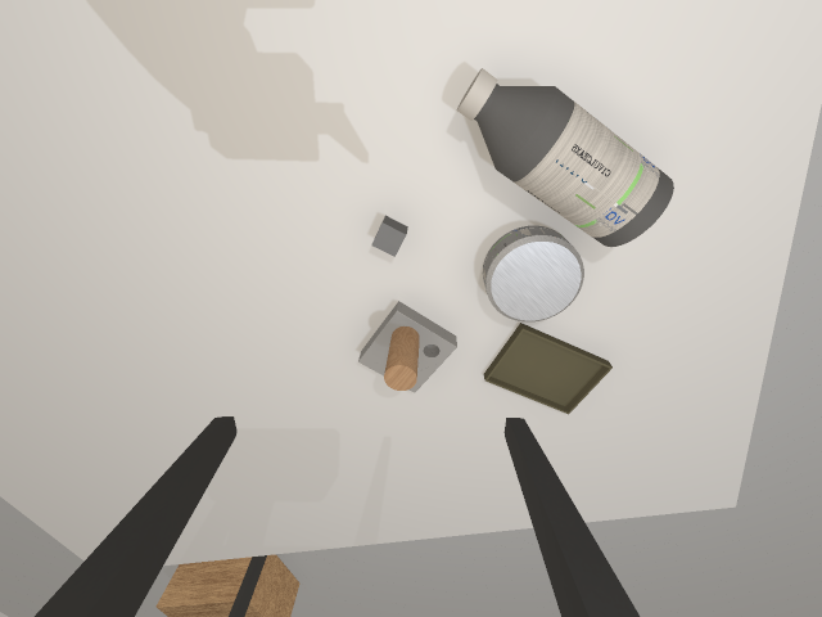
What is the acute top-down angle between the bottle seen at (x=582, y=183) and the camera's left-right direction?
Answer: 32°
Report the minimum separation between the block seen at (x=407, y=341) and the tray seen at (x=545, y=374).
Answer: 5.2 cm
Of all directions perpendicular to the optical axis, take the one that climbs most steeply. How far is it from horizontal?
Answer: 30°
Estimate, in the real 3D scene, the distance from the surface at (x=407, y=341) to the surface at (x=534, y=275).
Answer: 12.9 cm
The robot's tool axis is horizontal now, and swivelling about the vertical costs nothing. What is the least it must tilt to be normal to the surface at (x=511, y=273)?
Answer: 90°
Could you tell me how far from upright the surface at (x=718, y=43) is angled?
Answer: 90°
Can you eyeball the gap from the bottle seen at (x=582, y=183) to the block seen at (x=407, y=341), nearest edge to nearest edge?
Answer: 15.6 cm
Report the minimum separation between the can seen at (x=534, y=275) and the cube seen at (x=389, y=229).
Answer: 7.8 cm
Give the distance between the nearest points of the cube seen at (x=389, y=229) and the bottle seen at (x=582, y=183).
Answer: 8.9 cm
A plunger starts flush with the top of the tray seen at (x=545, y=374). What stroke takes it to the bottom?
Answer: 1.0 cm
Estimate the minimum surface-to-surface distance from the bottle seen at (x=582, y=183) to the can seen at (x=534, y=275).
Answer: 1.4 cm
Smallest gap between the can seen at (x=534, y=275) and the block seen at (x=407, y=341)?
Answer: 6.0 cm
